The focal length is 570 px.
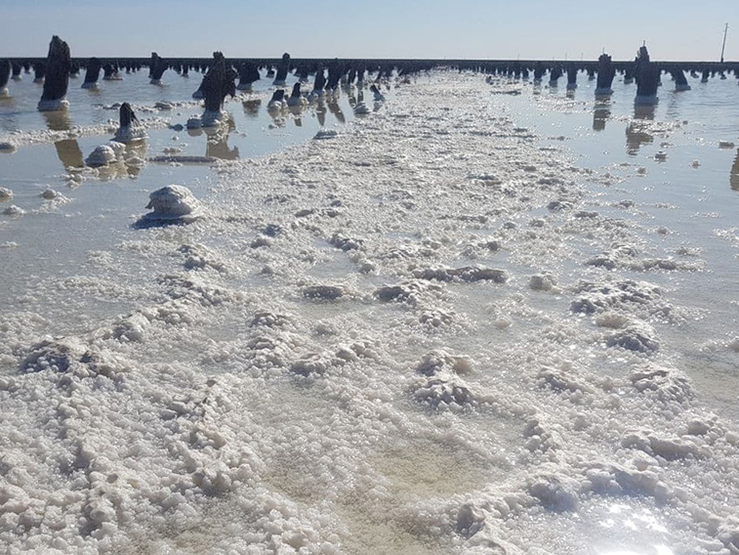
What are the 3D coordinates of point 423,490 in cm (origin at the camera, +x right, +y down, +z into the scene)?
(27, 107, 284)

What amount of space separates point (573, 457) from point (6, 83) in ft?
129

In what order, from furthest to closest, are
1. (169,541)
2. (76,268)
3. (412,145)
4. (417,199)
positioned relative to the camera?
(412,145)
(417,199)
(76,268)
(169,541)

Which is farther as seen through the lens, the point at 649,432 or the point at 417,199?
the point at 417,199

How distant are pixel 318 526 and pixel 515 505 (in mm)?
934

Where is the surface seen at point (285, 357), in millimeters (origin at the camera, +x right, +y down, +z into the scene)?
(-595, 567, 4083)

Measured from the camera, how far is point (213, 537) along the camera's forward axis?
2.51 metres

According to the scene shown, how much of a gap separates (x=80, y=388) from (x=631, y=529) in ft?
10.5

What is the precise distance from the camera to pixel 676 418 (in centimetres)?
331

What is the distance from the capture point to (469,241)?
680 centimetres

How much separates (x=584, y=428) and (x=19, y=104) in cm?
3115

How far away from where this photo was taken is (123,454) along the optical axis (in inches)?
119

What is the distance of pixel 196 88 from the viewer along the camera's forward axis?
4094cm

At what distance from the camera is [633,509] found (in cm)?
265

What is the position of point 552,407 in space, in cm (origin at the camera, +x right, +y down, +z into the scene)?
(112, 80, 346)

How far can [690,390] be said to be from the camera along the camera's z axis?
142 inches

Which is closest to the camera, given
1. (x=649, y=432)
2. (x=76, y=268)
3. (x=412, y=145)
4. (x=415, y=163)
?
(x=649, y=432)

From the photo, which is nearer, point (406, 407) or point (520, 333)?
point (406, 407)

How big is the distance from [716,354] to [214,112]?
2067 centimetres

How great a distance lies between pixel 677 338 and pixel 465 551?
2.82 meters

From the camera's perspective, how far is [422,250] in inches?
255

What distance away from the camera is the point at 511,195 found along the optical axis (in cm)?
920

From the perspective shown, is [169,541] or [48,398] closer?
[169,541]
